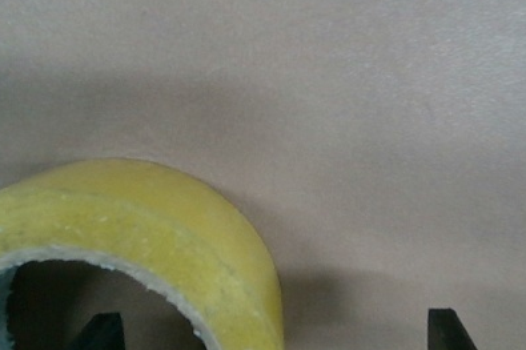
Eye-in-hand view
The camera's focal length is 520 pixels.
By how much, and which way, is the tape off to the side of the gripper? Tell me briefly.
1 inch to the left, more or less.
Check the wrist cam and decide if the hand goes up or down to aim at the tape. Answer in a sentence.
The gripper should go up.
